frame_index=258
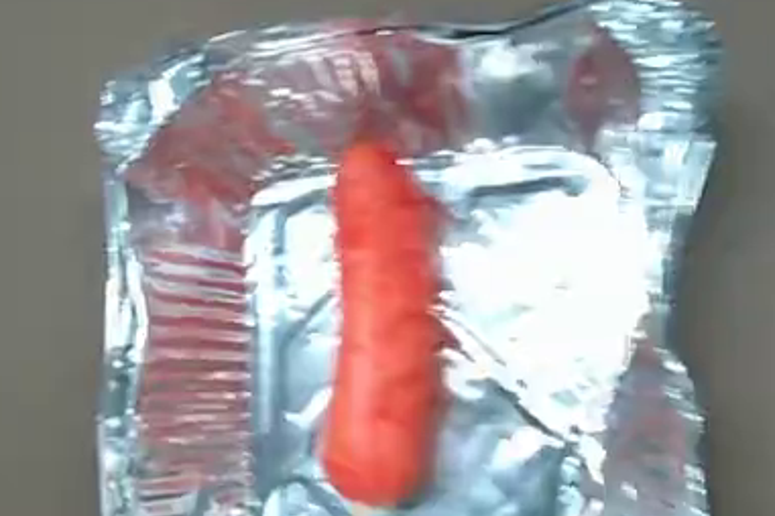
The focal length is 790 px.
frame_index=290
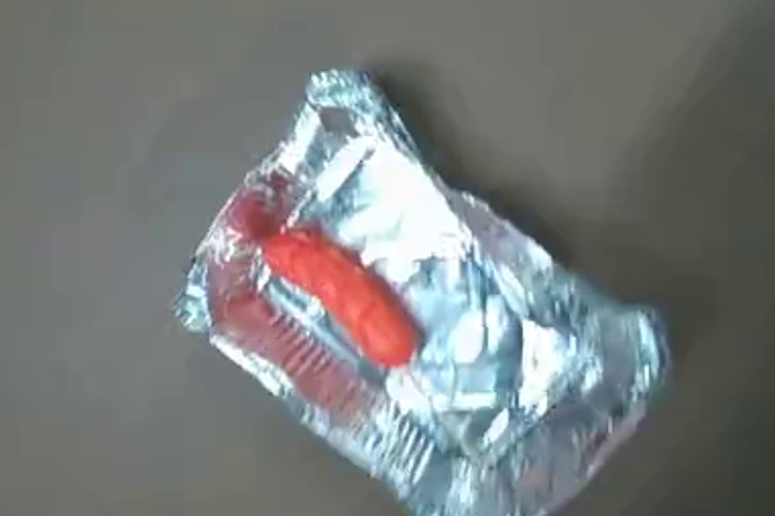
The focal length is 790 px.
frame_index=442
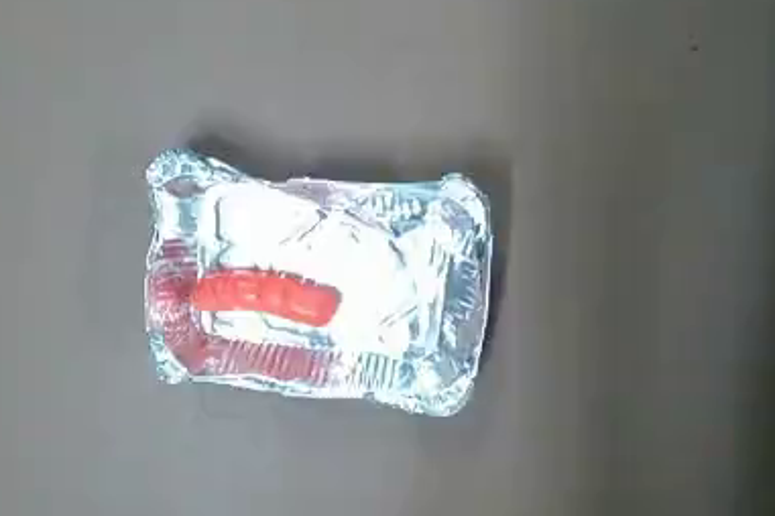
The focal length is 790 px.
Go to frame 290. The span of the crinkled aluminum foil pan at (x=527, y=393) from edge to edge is 5.7 in.
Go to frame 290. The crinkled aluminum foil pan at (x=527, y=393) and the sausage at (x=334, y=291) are 4.6 in apart.
